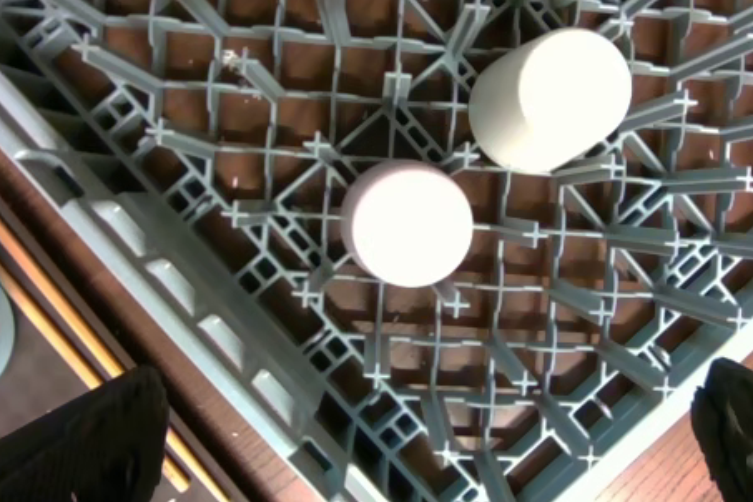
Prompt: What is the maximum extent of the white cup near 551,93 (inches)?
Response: 3.5in.

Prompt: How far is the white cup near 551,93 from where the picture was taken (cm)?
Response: 25.8cm.

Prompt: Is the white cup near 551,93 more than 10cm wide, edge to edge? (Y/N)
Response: N.

